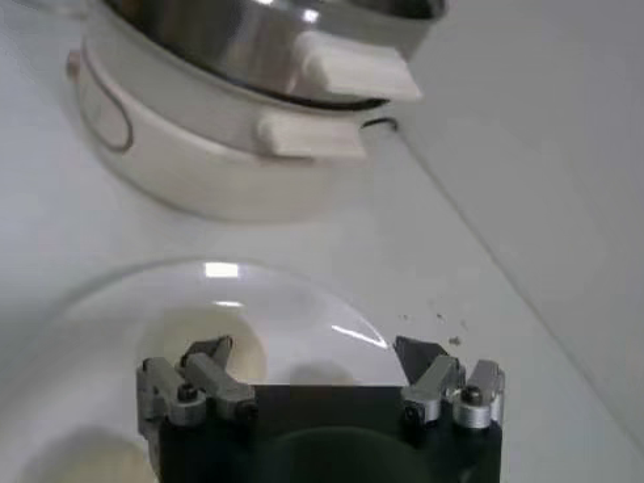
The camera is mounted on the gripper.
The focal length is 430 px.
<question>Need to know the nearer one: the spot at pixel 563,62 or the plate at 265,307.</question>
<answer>The plate at 265,307, it seems.</answer>
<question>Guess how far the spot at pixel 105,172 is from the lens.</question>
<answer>0.384 m.</answer>
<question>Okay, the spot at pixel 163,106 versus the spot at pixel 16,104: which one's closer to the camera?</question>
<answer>the spot at pixel 163,106</answer>
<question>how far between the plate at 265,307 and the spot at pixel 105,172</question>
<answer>The distance is about 0.197 m.</answer>
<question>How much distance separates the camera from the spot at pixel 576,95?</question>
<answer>It's roughly 0.474 m from the lens.</answer>
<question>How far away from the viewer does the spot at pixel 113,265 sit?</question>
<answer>That's 0.332 m.</answer>
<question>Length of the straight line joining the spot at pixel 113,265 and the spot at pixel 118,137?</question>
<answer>My estimate is 0.109 m.</answer>
